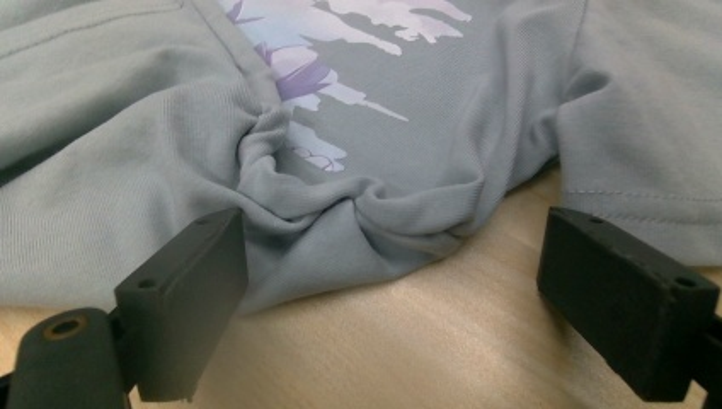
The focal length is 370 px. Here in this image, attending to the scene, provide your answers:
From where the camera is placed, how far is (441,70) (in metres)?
0.14

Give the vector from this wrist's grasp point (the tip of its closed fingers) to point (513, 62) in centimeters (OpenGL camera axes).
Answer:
(3.9, 5.1, -0.2)

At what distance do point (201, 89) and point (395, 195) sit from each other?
6.3cm

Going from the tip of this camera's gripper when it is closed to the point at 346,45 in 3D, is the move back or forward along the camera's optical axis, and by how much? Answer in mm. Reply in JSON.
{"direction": "forward", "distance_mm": 37}

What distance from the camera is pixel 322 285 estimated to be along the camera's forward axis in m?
0.10

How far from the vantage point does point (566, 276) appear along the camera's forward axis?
0.257ft

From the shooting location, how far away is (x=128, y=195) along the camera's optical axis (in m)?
0.09

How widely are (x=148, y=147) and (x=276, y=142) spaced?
3.3 cm

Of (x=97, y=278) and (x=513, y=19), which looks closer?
(x=97, y=278)

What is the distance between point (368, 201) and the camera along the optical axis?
8.7 centimetres

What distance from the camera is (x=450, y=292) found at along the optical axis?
101 millimetres

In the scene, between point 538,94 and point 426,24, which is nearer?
point 538,94

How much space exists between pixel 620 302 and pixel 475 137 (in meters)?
0.05

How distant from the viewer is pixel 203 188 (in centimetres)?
8.9

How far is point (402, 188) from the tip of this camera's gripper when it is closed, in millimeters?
12

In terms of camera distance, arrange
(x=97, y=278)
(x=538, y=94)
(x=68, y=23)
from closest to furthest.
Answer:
(x=97, y=278) → (x=538, y=94) → (x=68, y=23)

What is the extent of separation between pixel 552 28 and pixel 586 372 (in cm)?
10.3

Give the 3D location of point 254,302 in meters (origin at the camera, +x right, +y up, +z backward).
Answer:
(-0.026, -0.024, -0.091)

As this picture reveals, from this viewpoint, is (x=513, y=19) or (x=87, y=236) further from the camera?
(x=513, y=19)

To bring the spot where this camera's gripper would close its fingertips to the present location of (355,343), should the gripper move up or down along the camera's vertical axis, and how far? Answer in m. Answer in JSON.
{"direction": "down", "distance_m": 0.029}

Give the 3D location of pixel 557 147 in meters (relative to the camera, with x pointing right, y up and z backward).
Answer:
(0.052, 0.015, -0.098)

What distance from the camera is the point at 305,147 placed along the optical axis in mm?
123

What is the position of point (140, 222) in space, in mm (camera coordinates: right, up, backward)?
(-54, -4, -90)

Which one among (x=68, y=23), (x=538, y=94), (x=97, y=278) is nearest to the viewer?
(x=97, y=278)

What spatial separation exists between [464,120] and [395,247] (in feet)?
0.13

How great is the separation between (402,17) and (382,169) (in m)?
0.08

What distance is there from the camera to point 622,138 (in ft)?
0.35
